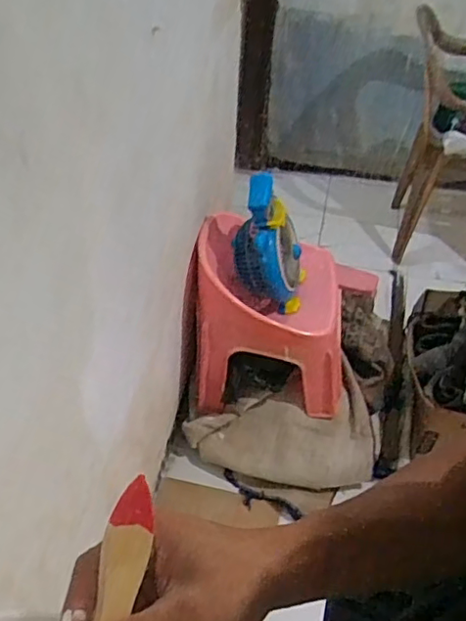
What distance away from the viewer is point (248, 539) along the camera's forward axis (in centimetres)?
31.7

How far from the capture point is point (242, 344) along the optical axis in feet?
4.484

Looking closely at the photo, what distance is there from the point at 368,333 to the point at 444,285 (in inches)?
22.98

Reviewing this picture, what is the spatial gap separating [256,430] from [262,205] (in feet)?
1.825

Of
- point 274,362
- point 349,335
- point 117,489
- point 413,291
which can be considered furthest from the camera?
point 413,291

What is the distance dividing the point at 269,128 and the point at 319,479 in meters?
1.338

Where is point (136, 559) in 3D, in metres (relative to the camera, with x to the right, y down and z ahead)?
(-0.048, 0.125, 0.280)

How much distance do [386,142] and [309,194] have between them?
37.6cm

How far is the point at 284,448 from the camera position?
58.16 inches

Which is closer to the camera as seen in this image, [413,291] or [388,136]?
[413,291]

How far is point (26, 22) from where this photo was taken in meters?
1.305

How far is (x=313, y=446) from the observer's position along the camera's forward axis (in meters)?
1.484

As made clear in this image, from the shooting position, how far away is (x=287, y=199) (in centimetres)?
226.8

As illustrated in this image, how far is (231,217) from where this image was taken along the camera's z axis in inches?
56.32

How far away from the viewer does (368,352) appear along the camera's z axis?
1549 mm

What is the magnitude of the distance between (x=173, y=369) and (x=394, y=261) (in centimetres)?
105.4

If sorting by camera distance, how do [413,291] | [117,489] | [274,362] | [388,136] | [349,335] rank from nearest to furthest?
1. [117,489]
2. [274,362]
3. [349,335]
4. [413,291]
5. [388,136]

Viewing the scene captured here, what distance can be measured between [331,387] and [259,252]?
38.9cm

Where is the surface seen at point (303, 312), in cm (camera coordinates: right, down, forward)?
(16.8, 0.8, 143.0)

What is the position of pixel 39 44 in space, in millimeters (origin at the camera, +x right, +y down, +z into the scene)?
(-429, -583, 1352)

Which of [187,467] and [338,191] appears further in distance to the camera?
[338,191]

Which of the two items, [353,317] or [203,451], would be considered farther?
[353,317]

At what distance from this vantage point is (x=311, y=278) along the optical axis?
1.450 metres
